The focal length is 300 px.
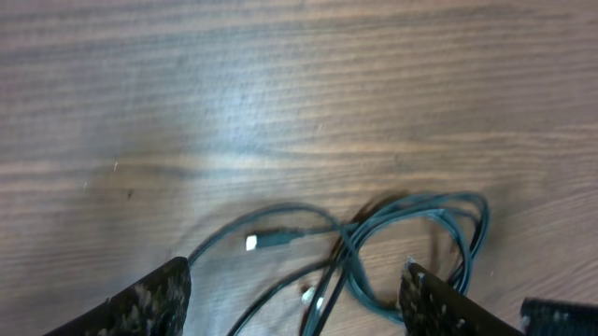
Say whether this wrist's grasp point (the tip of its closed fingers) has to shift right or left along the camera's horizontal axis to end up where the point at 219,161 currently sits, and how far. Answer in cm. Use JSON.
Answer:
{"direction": "left", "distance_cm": 5.2}

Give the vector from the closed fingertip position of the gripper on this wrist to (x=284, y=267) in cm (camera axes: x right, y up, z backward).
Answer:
(-1.0, -3.8, -12.6)

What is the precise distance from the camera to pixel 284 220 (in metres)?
0.22

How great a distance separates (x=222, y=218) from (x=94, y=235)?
0.07m

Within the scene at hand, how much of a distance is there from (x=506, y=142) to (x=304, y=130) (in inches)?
8.49

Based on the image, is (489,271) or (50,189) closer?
(50,189)

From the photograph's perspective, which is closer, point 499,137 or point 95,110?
point 95,110

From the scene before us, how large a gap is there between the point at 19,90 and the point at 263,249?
0.550 feet

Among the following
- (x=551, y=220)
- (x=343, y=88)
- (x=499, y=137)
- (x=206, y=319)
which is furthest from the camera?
(x=551, y=220)

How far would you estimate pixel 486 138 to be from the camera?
28.7cm

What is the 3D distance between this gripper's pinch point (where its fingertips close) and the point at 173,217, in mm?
125

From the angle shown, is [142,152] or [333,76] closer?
[142,152]

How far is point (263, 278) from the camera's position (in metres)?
0.22

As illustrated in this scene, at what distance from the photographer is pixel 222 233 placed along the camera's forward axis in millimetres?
204

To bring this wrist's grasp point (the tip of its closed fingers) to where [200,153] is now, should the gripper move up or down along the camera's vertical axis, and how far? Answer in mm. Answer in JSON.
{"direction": "up", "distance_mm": 43}

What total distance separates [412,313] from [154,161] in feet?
0.54

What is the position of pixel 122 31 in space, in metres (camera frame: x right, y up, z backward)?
(-0.103, 0.080, -0.175)

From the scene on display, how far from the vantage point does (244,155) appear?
0.21 meters

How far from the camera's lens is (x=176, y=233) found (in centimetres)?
19.3

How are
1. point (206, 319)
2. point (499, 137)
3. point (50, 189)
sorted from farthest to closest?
point (499, 137)
point (206, 319)
point (50, 189)

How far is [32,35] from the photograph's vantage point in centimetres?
16.1

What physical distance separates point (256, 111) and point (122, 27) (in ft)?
0.30

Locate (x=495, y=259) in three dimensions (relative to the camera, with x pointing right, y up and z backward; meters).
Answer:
(0.197, -0.091, -0.303)

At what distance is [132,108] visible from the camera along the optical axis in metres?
0.18

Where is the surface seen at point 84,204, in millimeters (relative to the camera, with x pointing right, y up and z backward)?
(-125, -21, -174)

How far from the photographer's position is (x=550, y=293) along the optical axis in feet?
1.11

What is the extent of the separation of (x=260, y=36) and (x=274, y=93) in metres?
0.04
